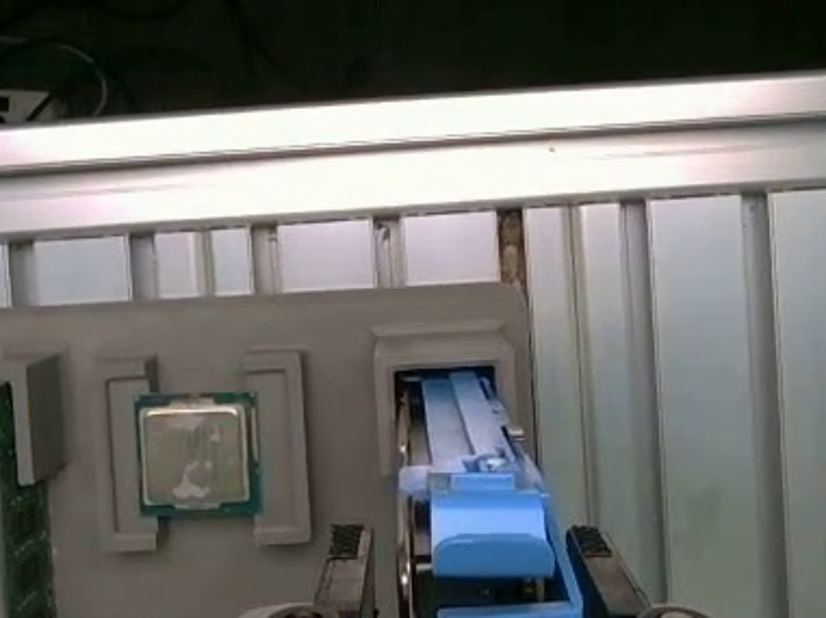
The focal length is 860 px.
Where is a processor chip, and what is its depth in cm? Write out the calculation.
Pixel: (196, 436)
Opposite edges: (195, 398), (199, 513)
Size in pixels = √((199 − 195)² + (513 − 398)²) = 115 px
Real size ≈ 3.6 cm
Depth = focal length × real size ÷ size in pixels = 860 × 3.6 ÷ 115 = 26.9 cm
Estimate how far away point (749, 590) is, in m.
0.281
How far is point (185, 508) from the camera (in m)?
0.262
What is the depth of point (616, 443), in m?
0.280
